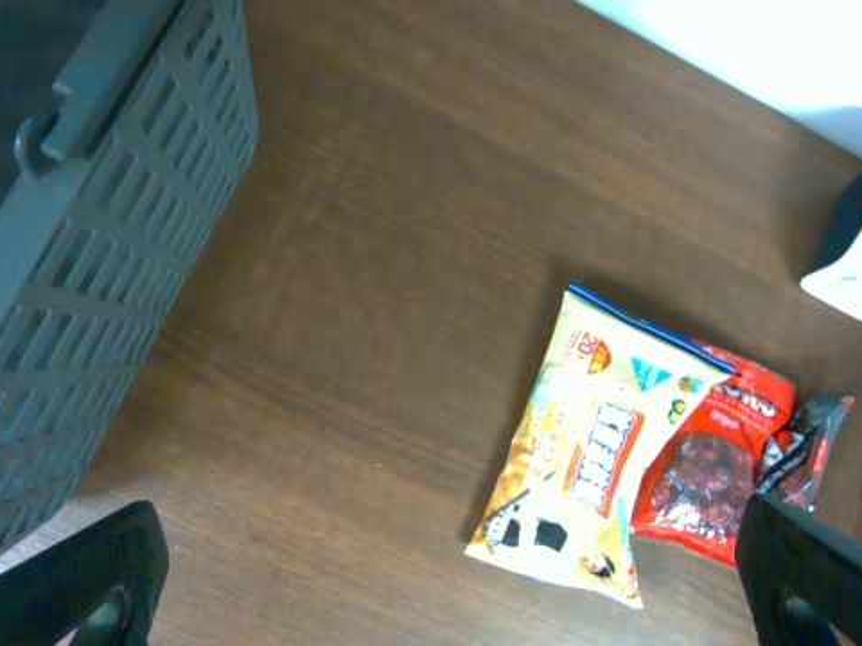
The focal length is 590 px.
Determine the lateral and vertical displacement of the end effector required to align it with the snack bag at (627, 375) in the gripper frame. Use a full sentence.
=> The alignment correction needed for the snack bag at (627, 375) in the tool frame is 127 mm to the right and 153 mm down.
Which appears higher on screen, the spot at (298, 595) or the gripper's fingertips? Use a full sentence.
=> In the picture, the gripper's fingertips appear higher than the spot at (298, 595).
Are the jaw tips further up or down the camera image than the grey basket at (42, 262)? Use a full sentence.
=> In the camera image, the jaw tips appear further down.
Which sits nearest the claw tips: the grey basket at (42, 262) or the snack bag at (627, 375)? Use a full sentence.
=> Given the grey basket and the snack bag at (627, 375), the closer one to the gripper is the grey basket.
